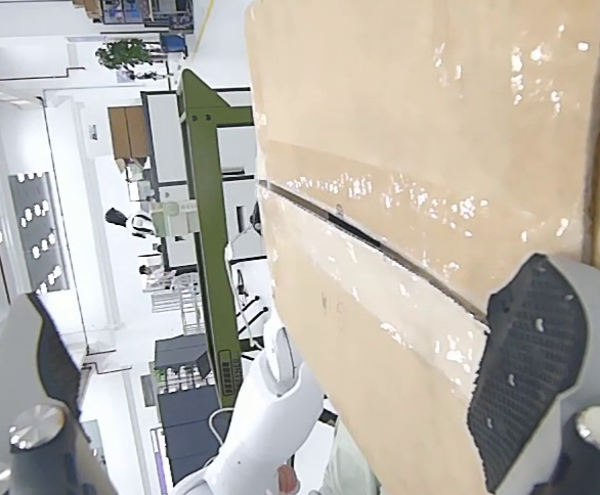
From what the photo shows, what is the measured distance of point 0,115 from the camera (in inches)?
280.55

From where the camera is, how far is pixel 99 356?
22.017 feet

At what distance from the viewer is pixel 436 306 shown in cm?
15.3

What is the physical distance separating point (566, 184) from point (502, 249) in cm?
2.3

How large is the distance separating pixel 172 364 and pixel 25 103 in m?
4.277

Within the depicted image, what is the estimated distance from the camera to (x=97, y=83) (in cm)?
664.5

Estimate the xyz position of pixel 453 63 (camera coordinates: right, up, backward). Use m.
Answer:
(0.038, 0.046, -0.122)

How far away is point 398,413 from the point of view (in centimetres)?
19.2

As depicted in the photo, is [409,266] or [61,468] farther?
[409,266]

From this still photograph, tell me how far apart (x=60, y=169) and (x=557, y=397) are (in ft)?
24.769

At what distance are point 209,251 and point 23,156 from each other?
7.357 metres

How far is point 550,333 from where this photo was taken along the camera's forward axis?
8.0 centimetres

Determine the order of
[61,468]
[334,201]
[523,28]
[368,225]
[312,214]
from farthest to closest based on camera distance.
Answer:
[312,214] > [334,201] > [368,225] > [523,28] > [61,468]

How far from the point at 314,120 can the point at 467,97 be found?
120mm

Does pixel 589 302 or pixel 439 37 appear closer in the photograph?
pixel 589 302

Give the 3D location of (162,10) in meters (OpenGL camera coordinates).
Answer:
(-1.547, 2.615, -5.487)

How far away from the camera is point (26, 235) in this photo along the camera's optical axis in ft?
23.335

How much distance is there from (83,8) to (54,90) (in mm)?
1576

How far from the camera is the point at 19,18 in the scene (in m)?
5.694

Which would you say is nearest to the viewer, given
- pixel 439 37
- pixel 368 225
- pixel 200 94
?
pixel 439 37

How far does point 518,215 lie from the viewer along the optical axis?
4.26 inches

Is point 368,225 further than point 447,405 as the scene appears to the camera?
Yes

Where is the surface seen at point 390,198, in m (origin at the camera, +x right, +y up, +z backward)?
(0.031, 0.017, -0.170)
